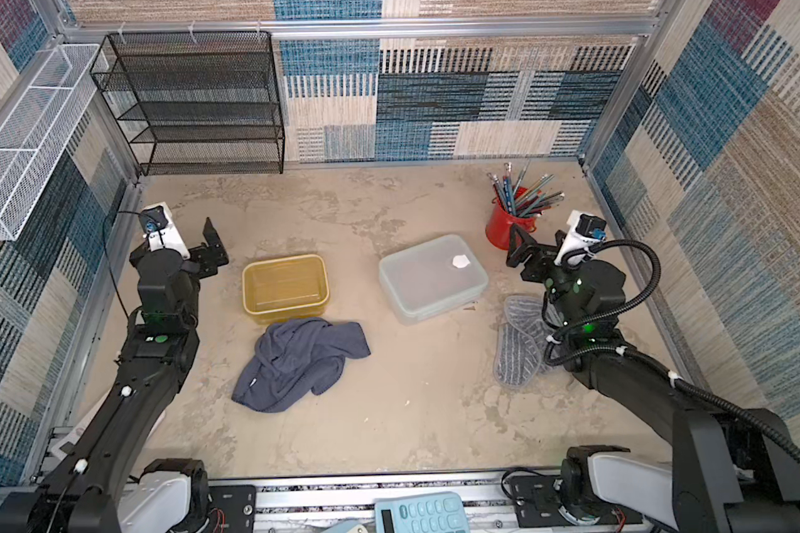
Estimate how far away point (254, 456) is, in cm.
80.5
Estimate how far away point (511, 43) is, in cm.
101.7
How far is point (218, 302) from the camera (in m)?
1.003
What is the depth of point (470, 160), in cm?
127.6
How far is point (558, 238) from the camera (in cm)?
86.4
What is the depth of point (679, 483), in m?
0.460
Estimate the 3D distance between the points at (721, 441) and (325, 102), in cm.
92.6
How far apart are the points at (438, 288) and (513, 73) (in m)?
0.526
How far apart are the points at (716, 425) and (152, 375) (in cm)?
58.2
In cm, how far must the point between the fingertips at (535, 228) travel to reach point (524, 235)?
8.4
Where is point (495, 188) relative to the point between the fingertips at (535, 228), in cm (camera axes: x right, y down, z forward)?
-3.0, -7.7, 12.9
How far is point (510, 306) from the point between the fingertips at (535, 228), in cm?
17.2
